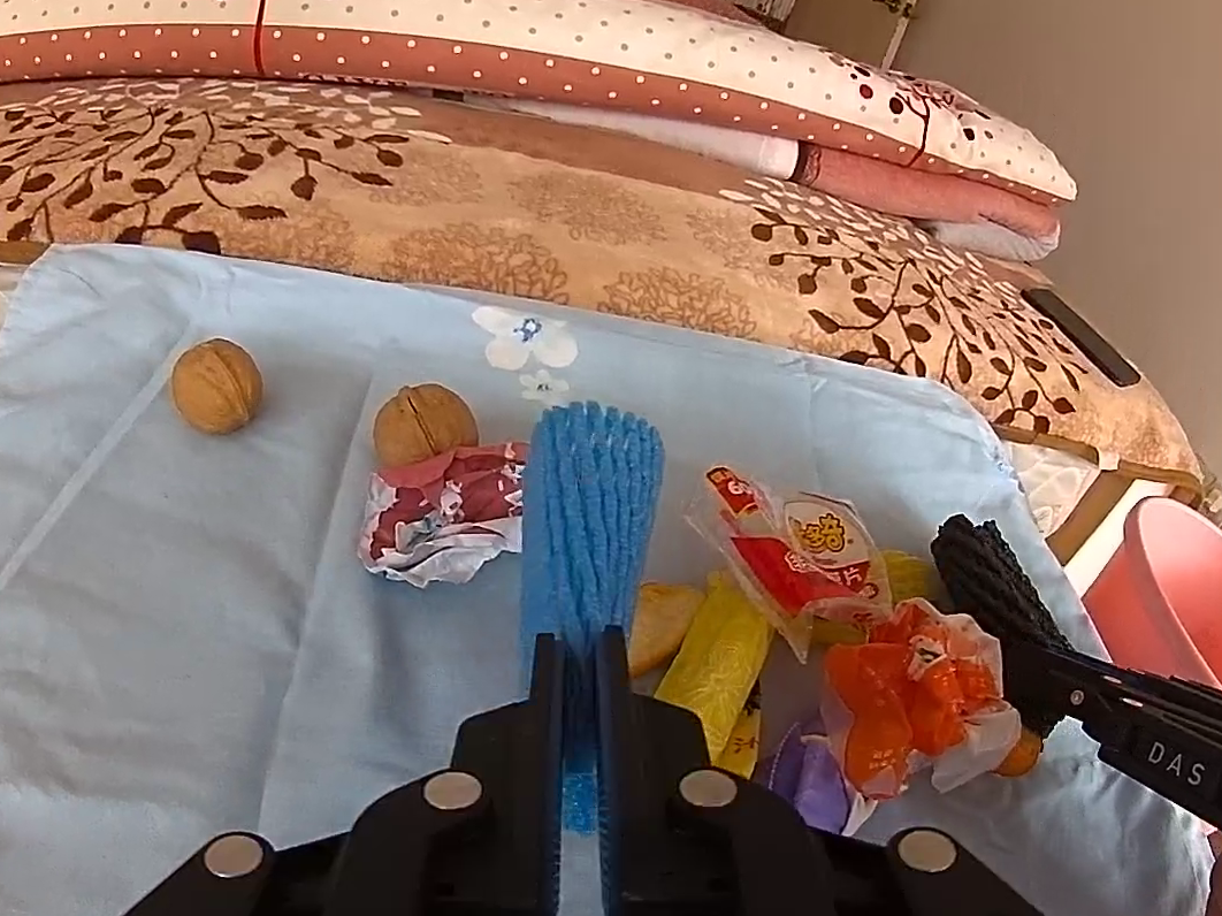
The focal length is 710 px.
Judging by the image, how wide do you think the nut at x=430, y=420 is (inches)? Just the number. 1.3
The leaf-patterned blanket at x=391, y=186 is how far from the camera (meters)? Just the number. 0.404
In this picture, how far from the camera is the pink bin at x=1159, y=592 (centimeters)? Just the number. 26.7
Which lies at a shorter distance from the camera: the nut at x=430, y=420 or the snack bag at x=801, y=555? snack bag
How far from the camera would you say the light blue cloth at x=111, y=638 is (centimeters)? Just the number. 16.6
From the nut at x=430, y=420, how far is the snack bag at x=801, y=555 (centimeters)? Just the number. 12.3
